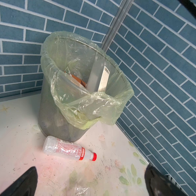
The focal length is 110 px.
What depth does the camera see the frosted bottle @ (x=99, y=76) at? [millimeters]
360mm
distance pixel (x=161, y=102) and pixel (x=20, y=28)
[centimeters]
62.8cm
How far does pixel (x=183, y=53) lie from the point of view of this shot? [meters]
0.482m
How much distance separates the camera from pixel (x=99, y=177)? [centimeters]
41.3cm
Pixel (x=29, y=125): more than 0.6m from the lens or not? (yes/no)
no
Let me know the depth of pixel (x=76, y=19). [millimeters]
438mm
